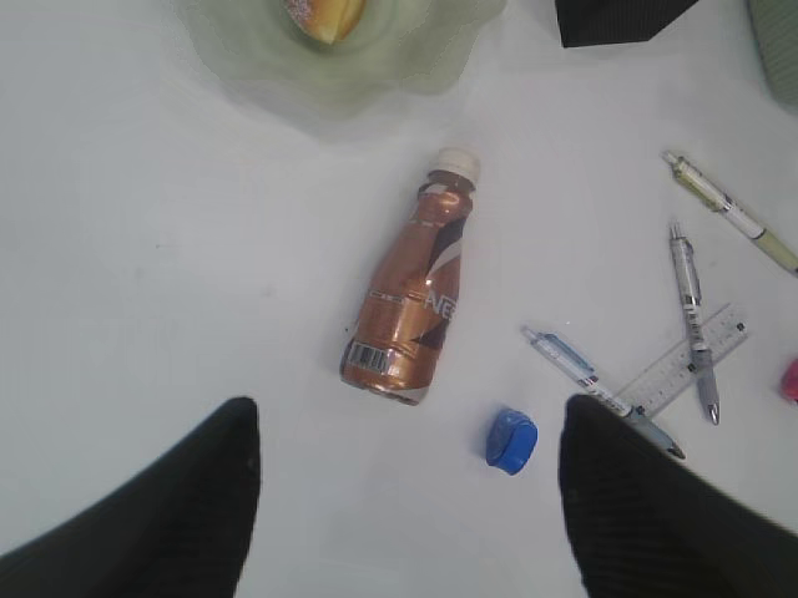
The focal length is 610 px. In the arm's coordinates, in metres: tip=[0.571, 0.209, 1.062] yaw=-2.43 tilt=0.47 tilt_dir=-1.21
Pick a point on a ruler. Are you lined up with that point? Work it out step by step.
Ruler: pixel (663, 380)
Spot straight below the gripper: (329, 358)
Gap right in the picture: about 0.239 m
Gap up in the picture: about -0.016 m
Picture right, in the arm's axes = (cos(yaw), sin(yaw)) = (cos(-2.43), sin(-2.43)) = (-0.757, -0.653)
Picture up, in the arm's axes = (-sin(yaw), cos(yaw)) = (0.653, -0.757)
Move = gap right * picture right + gap up * picture up = 0.239 * (-0.757, -0.653) + (-0.016) * (0.653, -0.757) = (-0.191, -0.144) m
Target = tip + move = (0.571, 0.209) + (-0.191, -0.144) = (0.380, 0.065) m
Distance to move = sqrt((-0.191)^2 + (-0.144)^2) = 0.239 m
Lined up (within 0.02 m)? 0.239 >= 0.02, so no
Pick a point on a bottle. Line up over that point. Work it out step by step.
Bottle: pixel (408, 308)
Spot straight below the gripper: (329, 358)
Gap right in the picture: about 0.044 m
Gap up in the picture: about 0.032 m
Picture right, in the arm's axes = (cos(yaw), sin(yaw)) = (cos(-2.43), sin(-2.43)) = (-0.757, -0.653)
Picture up, in the arm's axes = (-sin(yaw), cos(yaw)) = (0.653, -0.757)
Move = gap right * picture right + gap up * picture up = 0.044 * (-0.757, -0.653) + 0.032 * (0.653, -0.757) = (-0.012, -0.053) m
Target = tip + move = (0.571, 0.209) + (-0.012, -0.053) = (0.559, 0.156) m
Distance to move = sqrt((-0.012)^2 + (-0.053)^2) = 0.054 m
Lined up already (within 0.02 m)? 0.054 >= 0.02, so no
